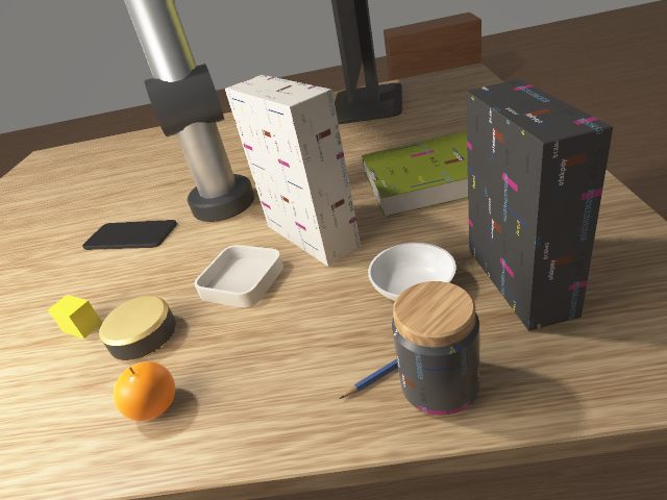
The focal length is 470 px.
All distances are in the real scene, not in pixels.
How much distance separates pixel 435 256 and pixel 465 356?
217 mm

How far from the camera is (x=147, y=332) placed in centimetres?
55.1

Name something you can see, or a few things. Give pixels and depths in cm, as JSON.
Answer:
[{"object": "box", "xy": [534, 197], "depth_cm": 40.5}, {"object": "monitor", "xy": [351, 58], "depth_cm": 89.4}, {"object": "block", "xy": [75, 316], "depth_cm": 60.0}]

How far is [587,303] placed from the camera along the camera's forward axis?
0.506 m

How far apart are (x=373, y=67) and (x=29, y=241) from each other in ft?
2.614

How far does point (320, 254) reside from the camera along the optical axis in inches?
25.41

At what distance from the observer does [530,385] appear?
1.435 ft

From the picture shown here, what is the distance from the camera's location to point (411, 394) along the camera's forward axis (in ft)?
1.404

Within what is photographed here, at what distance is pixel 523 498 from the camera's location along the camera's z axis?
1.167 m

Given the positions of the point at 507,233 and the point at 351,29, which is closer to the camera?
the point at 507,233

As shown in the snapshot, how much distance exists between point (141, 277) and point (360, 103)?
680 millimetres

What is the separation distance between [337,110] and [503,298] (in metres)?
0.727

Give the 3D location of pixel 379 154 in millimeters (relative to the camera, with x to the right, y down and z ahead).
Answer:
(82, -168, 823)

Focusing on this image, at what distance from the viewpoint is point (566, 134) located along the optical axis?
0.373 m

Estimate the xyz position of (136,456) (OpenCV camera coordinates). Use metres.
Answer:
(-0.192, 0.201, 0.454)

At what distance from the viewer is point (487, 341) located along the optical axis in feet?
1.606

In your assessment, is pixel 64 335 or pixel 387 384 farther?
pixel 64 335
